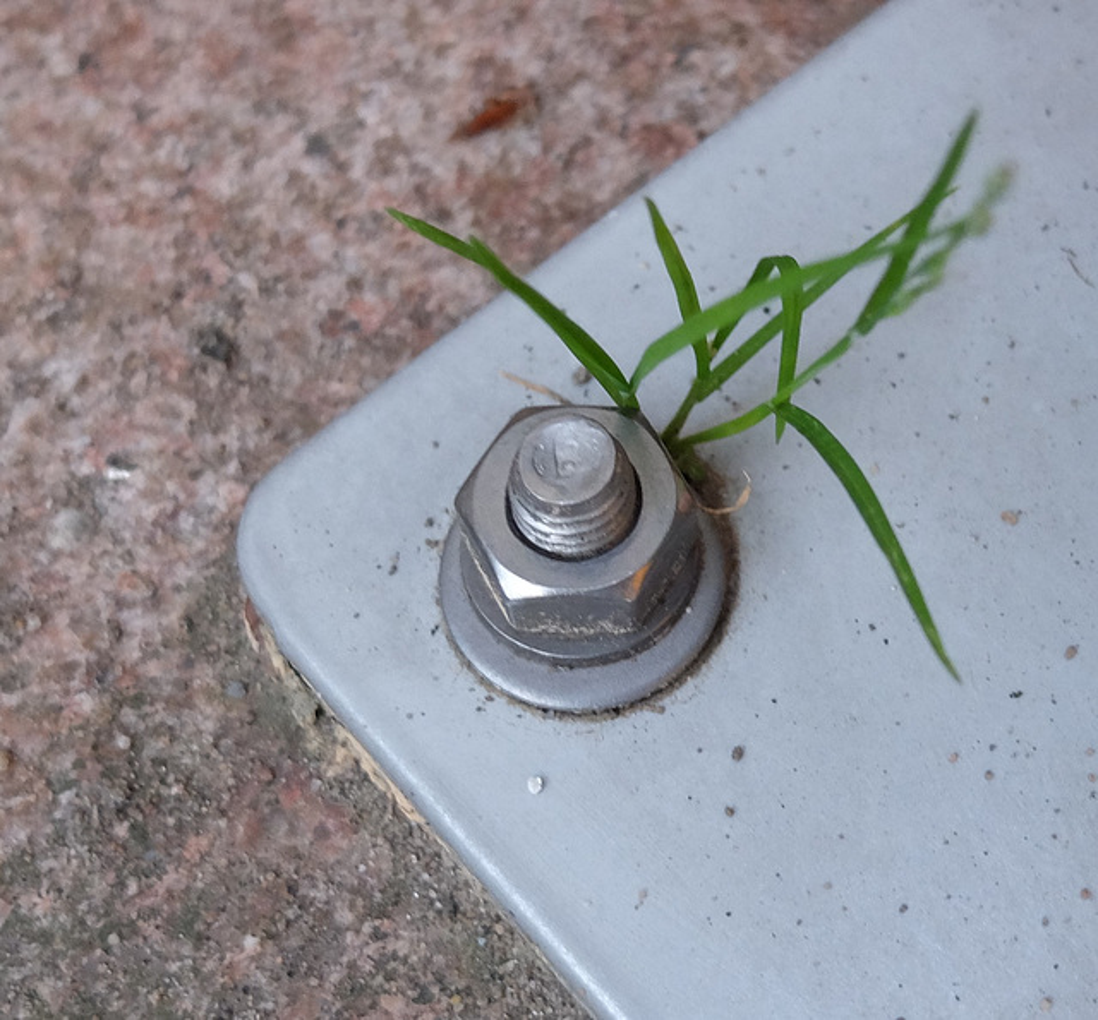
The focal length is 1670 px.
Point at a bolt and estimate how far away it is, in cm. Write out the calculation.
Position in the image: (580, 563)
Edges: (563, 412), (594, 710)
Span in pixels = √((594 − 563)² + (710 − 412)²) = 300 px
True span ≈ 2.5 cm
Depth = focal length × true span ÷ span in pixels = 1670 × 2.5 ÷ 300 = 13.9 cm
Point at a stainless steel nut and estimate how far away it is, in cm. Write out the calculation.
Position in the image: (580, 585)
Edges: (462, 559), (700, 551)
Span in pixels = √((700 − 462)² + (559 − 551)²) = 238 px
True span ≈ 2.0 cm
Depth = focal length × true span ÷ span in pixels = 1670 × 2.0 ÷ 238 = 14.0 cm
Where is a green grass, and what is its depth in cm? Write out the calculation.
Position in the image: (796, 294)
Edges: (400, 222), (941, 278)
Span in pixels = √((941 − 400)² + (278 − 222)²) = 544 px
True span ≈ 4.2 cm
Depth = focal length × true span ÷ span in pixels = 1670 × 4.2 ÷ 544 = 12.9 cm
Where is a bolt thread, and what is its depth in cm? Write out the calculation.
Position in the image: (572, 489)
Edges: (560, 415), (584, 558)
Span in pixels = √((584 − 560)² + (558 − 415)²) = 145 px
True span ≈ 1.1 cm
Depth = focal length × true span ÷ span in pixels = 1670 × 1.1 ÷ 145 = 12.7 cm
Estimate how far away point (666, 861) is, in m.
0.140
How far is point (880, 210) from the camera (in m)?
0.160
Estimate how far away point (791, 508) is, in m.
0.150
